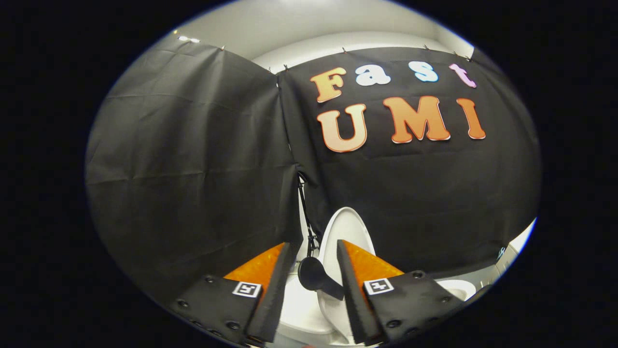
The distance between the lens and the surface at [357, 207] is 0.652 m.
